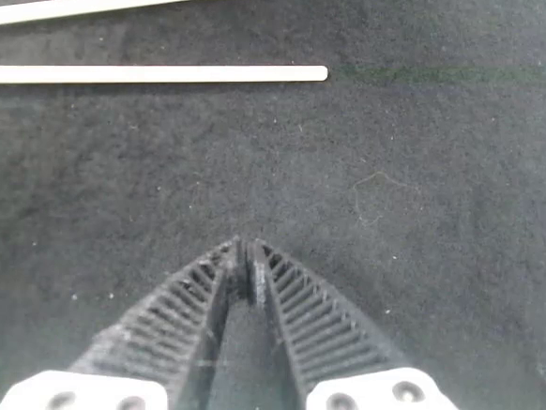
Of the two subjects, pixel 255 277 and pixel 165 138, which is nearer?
pixel 255 277

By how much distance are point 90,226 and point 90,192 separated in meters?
0.01

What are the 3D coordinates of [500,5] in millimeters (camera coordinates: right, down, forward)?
(110, -97, 204)

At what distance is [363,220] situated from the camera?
16.9cm

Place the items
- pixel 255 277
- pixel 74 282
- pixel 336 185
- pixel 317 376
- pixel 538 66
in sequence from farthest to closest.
pixel 538 66, pixel 336 185, pixel 74 282, pixel 255 277, pixel 317 376

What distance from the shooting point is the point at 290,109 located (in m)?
0.17

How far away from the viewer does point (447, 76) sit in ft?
0.62

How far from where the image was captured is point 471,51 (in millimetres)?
195

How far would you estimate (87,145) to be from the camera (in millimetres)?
157

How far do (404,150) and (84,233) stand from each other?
0.13m

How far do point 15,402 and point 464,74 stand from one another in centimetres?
19.9

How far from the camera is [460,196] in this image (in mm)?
178

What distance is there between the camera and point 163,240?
6.07 inches

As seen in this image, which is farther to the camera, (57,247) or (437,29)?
(437,29)

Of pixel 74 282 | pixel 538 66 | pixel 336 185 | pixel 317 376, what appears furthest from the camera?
pixel 538 66

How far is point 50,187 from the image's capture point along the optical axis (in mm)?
151

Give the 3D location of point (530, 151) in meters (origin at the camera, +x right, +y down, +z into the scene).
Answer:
(0.114, -0.024, 0.189)

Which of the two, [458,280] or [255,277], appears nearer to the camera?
[255,277]

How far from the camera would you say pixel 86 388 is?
7.4 cm

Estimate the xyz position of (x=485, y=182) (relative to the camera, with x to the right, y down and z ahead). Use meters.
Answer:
(0.091, -0.010, 0.182)

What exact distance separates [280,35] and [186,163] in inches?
2.74

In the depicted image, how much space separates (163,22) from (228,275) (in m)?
0.11

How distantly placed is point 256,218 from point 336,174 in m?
0.04
